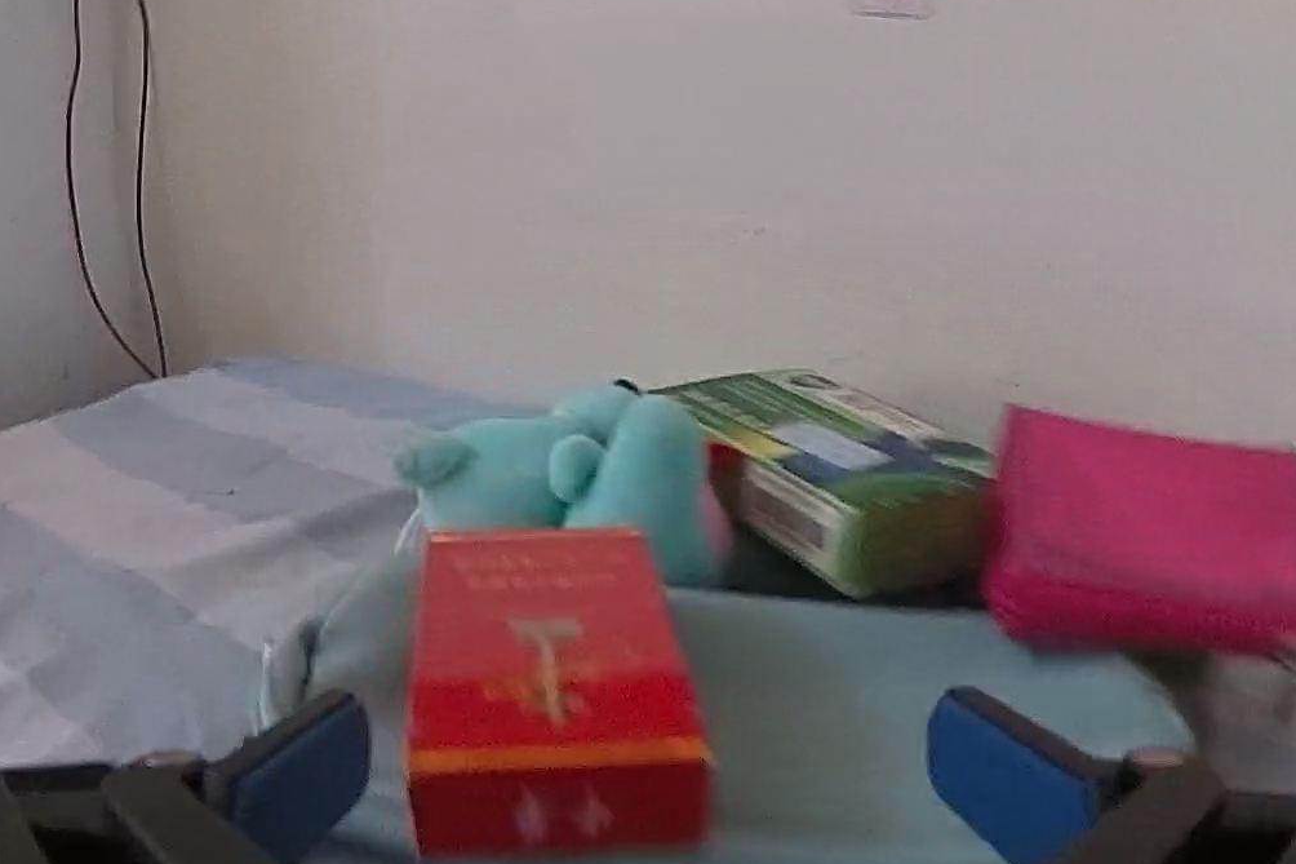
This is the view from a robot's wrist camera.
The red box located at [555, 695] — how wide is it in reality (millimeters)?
57
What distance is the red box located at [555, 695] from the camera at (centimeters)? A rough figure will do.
18
